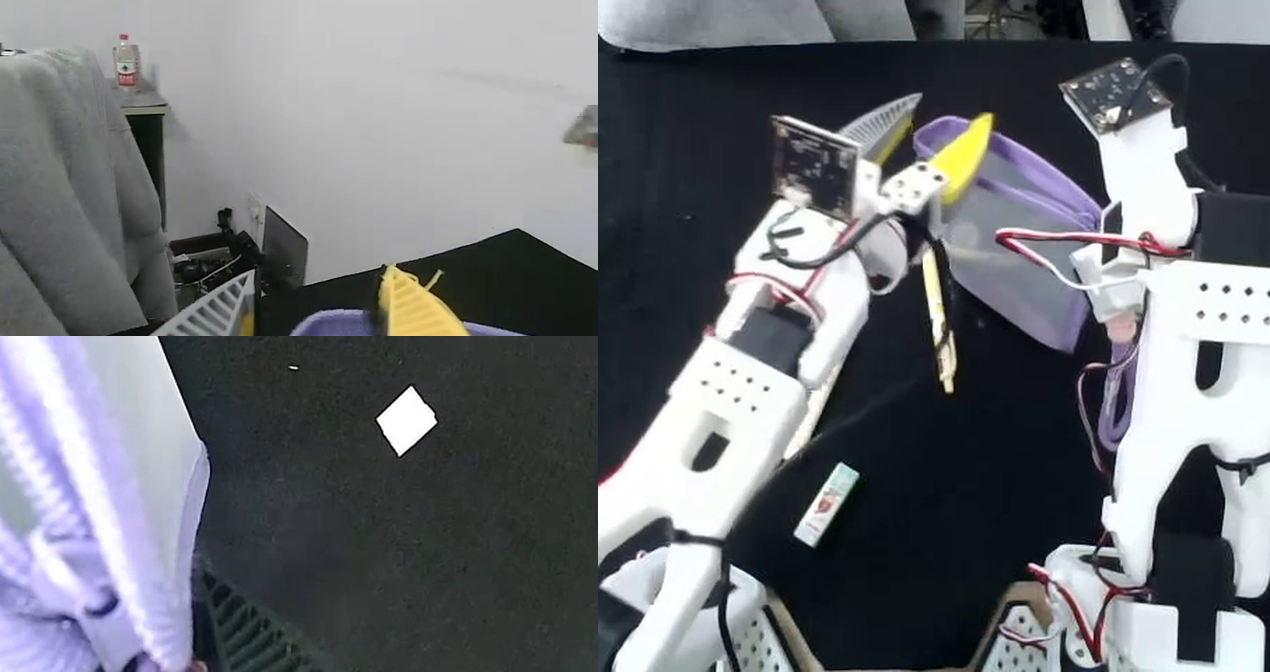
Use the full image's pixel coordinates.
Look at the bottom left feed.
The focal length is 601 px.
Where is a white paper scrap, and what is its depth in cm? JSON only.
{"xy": [405, 419], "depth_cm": 27.8}
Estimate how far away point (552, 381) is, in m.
0.28
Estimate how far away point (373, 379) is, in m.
0.27
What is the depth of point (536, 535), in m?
0.29
